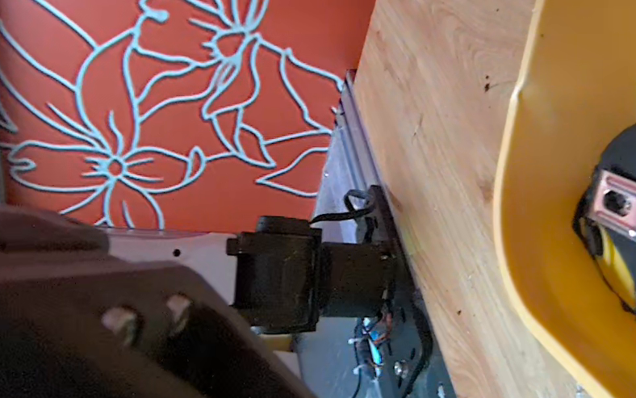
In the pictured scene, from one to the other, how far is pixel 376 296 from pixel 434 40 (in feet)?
0.697

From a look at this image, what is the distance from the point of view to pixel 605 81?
200 millimetres

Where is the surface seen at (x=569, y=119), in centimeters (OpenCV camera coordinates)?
(10.1, -3.0, 20.3)

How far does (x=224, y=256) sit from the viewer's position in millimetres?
423

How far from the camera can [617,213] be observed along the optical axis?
182mm

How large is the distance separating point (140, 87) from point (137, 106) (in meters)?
0.026

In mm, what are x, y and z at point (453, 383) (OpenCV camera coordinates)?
(96, 120, 366)

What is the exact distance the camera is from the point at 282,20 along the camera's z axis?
0.676 metres

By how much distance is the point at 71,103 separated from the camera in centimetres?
72.2

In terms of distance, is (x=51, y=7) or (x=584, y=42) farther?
(x=51, y=7)

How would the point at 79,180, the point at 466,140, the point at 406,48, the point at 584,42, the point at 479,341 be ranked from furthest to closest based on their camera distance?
the point at 79,180
the point at 406,48
the point at 466,140
the point at 479,341
the point at 584,42

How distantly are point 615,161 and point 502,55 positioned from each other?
171 millimetres

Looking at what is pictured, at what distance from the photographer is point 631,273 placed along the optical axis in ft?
0.568

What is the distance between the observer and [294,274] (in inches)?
17.21

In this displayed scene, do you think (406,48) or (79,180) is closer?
(406,48)

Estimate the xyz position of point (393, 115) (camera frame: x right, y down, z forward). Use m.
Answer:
(0.079, -0.077, 0.535)

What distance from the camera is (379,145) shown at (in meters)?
0.570

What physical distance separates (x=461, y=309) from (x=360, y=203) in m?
0.226

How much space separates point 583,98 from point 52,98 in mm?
667

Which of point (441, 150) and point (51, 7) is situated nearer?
point (441, 150)

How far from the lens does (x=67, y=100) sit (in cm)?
72.0

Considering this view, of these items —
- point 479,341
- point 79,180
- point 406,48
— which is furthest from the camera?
point 79,180

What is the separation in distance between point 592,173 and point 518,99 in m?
0.042
